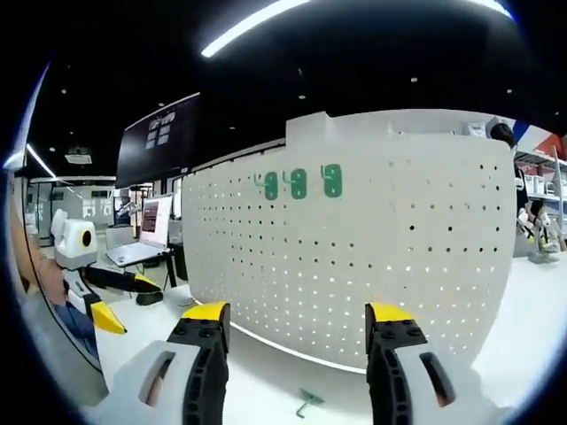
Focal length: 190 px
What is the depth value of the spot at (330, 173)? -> 25 cm
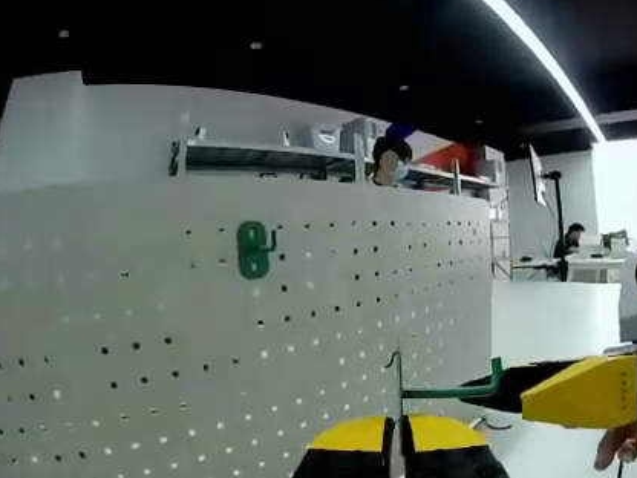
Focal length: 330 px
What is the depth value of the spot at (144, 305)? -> 21 cm
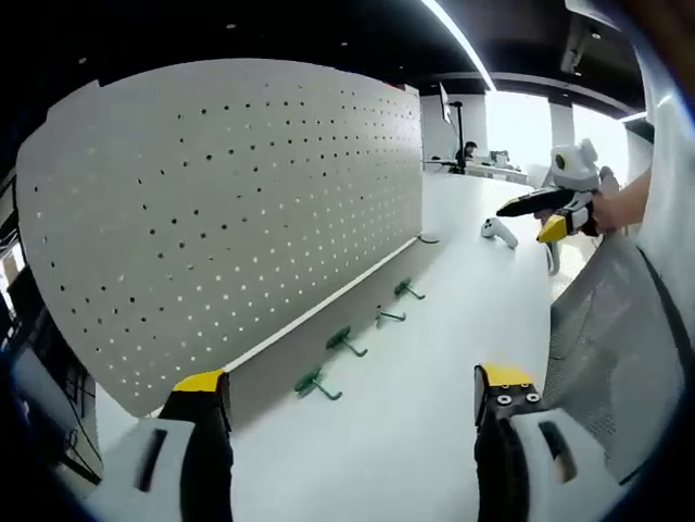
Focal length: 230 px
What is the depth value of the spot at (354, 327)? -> 33 cm
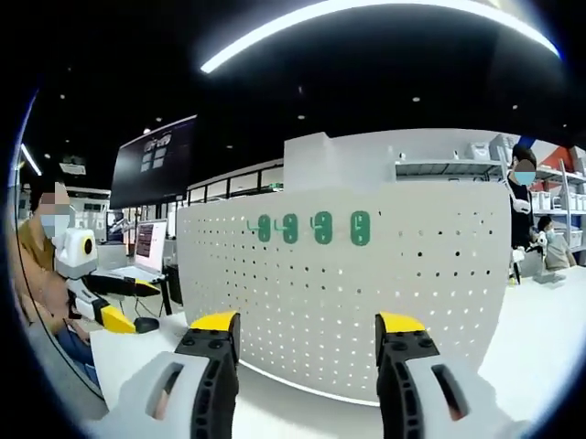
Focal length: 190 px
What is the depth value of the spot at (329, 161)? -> 277 cm
